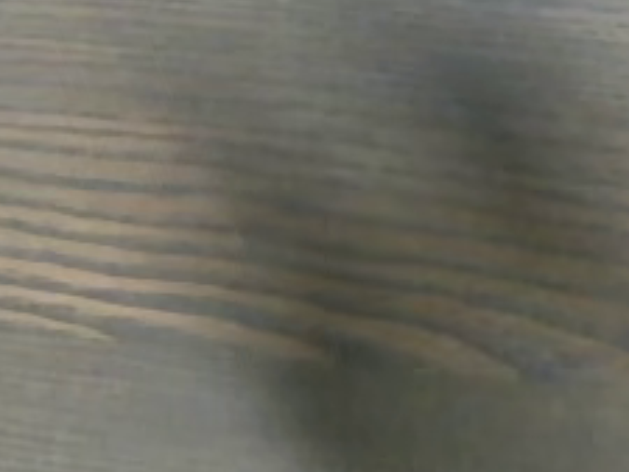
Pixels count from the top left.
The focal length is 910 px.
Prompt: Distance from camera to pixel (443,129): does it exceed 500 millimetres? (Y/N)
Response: N

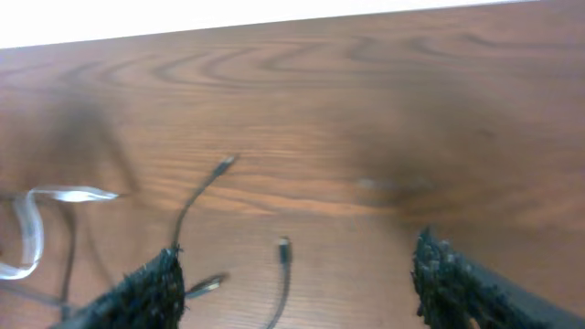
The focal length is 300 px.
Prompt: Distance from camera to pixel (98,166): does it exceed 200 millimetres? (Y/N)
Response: Y

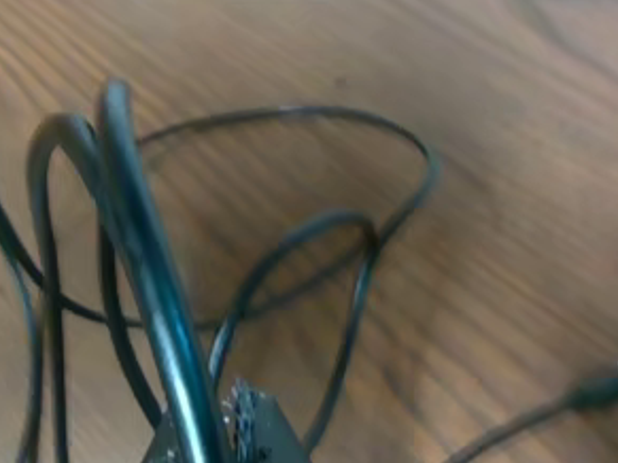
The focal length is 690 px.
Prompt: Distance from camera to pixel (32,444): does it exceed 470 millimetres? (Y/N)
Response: N

